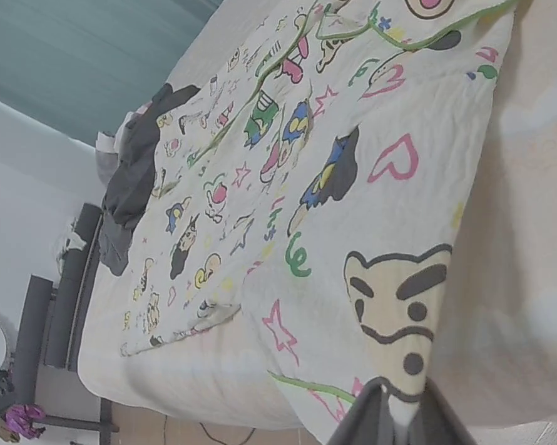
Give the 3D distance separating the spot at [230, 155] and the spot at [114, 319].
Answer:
Approx. 46.2 cm
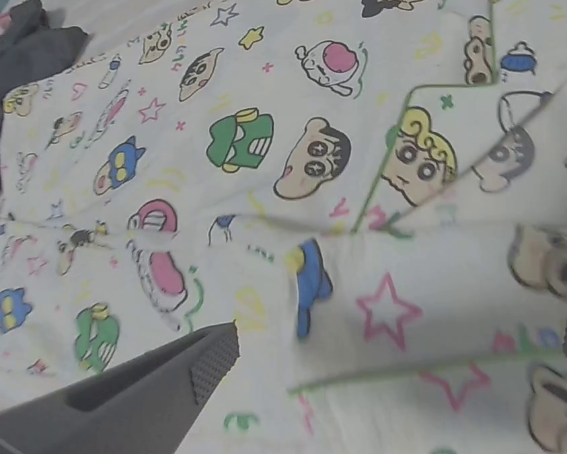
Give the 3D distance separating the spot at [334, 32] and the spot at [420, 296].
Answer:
Approx. 18.5 cm
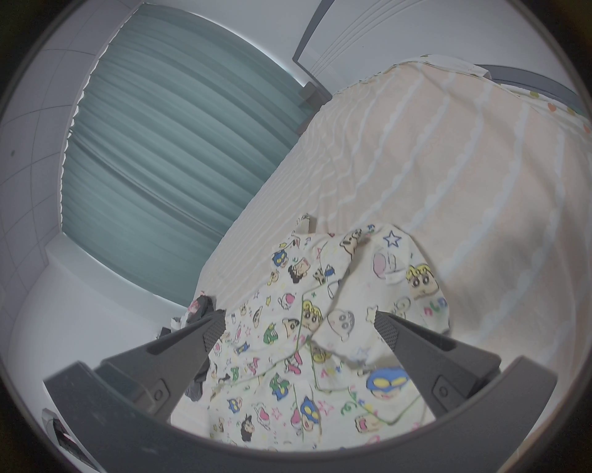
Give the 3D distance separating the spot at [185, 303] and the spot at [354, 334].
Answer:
Approx. 287.8 cm
